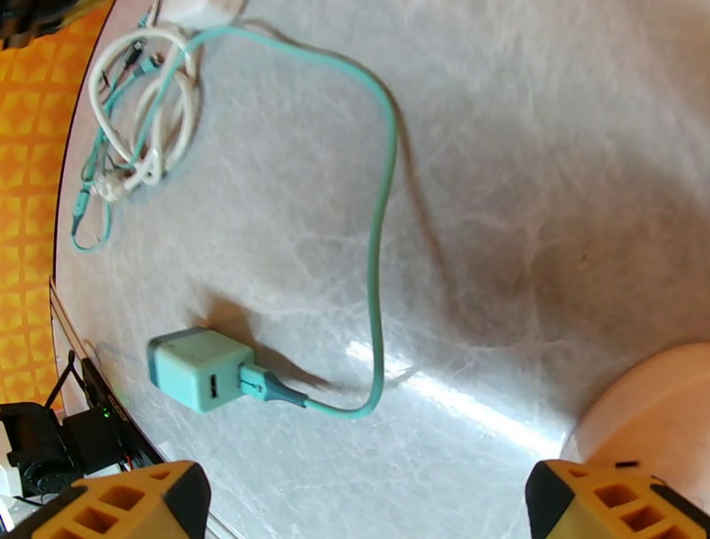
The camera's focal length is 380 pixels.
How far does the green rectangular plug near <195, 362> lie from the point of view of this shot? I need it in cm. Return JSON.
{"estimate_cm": 15.2}
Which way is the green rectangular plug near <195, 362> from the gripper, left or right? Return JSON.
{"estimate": "left"}
